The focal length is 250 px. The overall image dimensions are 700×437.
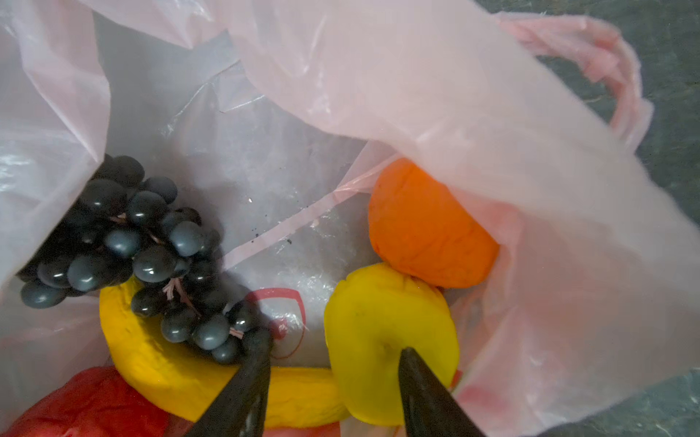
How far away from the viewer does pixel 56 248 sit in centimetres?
11.9

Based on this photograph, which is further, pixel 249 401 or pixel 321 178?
pixel 321 178

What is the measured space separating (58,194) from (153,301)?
0.072 meters

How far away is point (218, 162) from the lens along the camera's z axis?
0.178m

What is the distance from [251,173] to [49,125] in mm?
95

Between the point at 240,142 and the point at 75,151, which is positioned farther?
the point at 240,142

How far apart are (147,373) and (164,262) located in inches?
2.69

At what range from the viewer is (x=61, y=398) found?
13.0 cm

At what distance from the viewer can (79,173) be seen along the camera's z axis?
0.338ft

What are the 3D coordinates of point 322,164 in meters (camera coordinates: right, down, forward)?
(-0.009, -0.035, 0.170)

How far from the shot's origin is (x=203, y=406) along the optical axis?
0.450 feet

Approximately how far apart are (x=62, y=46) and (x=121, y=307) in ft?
0.425

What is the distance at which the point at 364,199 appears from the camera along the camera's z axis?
6.50 inches

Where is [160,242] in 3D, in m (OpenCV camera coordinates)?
(-0.095, 0.012, 0.134)

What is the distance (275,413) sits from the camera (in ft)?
0.447

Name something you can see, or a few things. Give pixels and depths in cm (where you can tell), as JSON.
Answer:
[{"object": "banana", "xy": [170, 363], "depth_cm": 14.4}, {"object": "plastic bag", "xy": [492, 113]}, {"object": "round yellow fruit", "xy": [378, 302]}, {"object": "orange fruit", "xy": [424, 227]}]

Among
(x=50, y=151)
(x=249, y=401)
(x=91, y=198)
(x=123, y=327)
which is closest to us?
(x=249, y=401)

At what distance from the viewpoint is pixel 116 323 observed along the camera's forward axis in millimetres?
148
